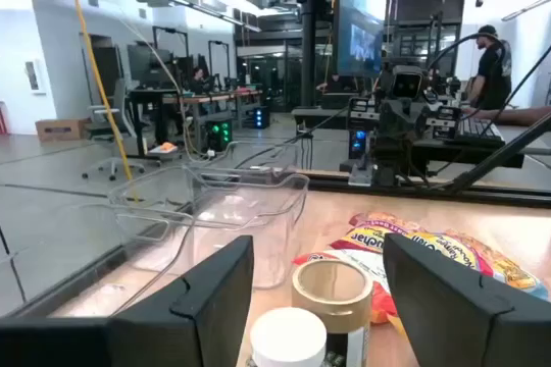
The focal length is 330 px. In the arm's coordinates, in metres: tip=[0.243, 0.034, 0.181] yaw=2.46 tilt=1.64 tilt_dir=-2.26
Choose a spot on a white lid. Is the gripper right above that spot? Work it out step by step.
White lid: at (288, 330)
Going straight down, the gripper lands: below the picture
Error right in the picture: about -0.009 m
Error up in the picture: about 0.061 m
Picture right, in the arm's axes = (cos(yaw), sin(yaw)) = (cos(2.46), sin(2.46)) = (-0.777, 0.630)
Picture up, in the arm's axes = (-sin(yaw), cos(yaw)) = (-0.630, -0.777)
Move = error right * picture right + error up * picture up = -0.009 * (-0.777, 0.630) + 0.061 * (-0.630, -0.777) = (-0.031, -0.053) m
Goal = tip + move = (0.243, 0.034) + (-0.031, -0.053) = (0.212, -0.019) m
Distance to move = sqrt((-0.031)^2 + (-0.053)^2) = 0.061 m
Lined up (within 0.02 m)? 0.061 >= 0.02, so no
